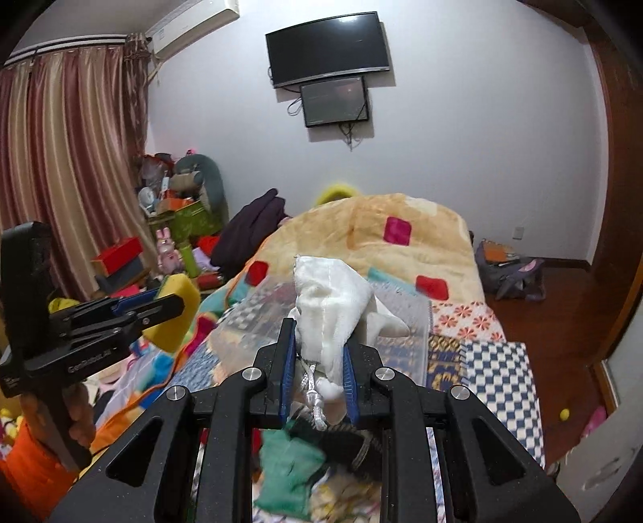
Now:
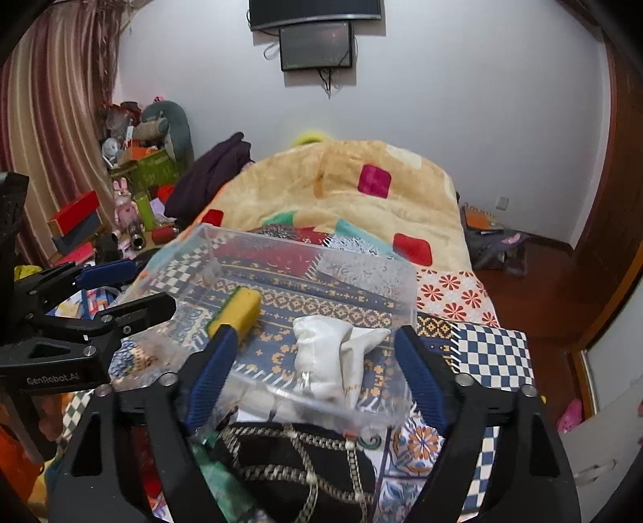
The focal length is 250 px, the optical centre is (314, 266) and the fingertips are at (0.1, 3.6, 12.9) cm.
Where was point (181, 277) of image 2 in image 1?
[247, 317]
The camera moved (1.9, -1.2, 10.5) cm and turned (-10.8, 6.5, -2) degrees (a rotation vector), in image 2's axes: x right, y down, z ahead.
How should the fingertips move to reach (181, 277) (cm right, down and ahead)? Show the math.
In image 1: (247, 317)
Lens distortion: too large to triangulate
Depth ~ 26.3 cm
Right of the camera ~ -15.5 cm
Down from the camera ~ 1.3 cm
From the fingertips = (right, down, depth) - fingertips = (-15.5, 1.3, 26.3) - (0.1, 3.6, 12.9) = (-15.6, -2.3, 13.4) cm
Between the fingers? no
